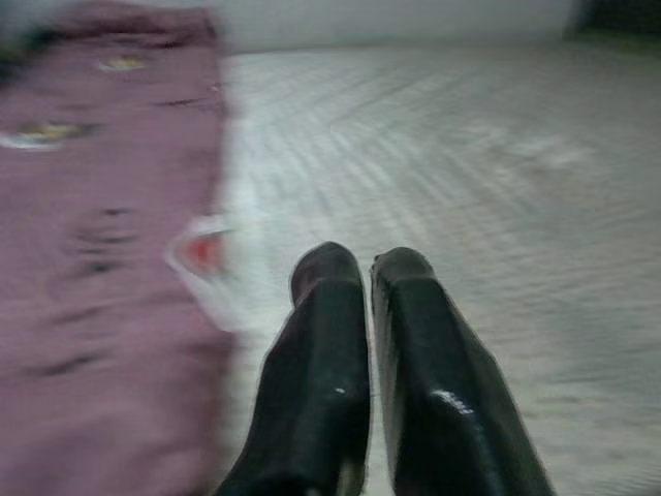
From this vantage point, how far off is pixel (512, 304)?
32.8cm
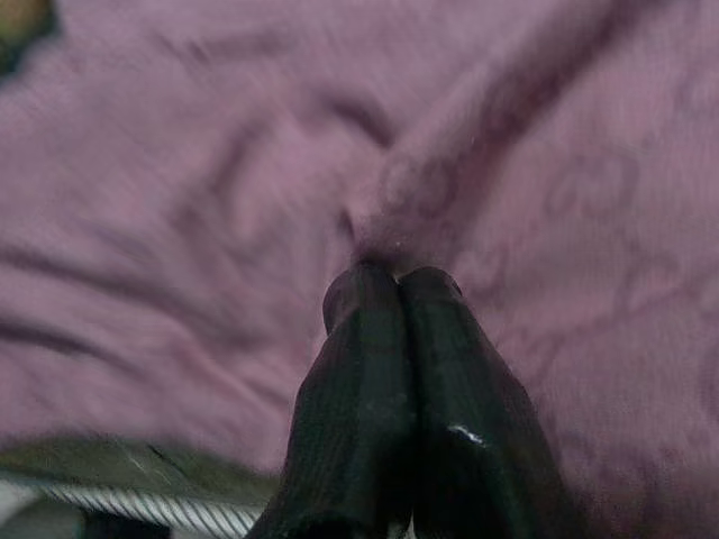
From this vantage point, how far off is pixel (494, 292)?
10.1cm
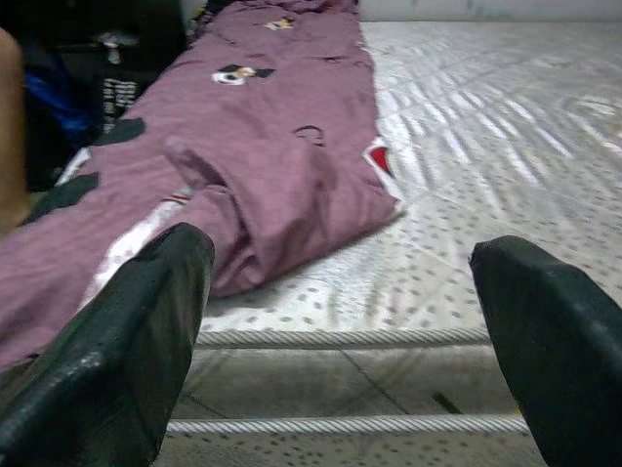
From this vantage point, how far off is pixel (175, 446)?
34.5cm
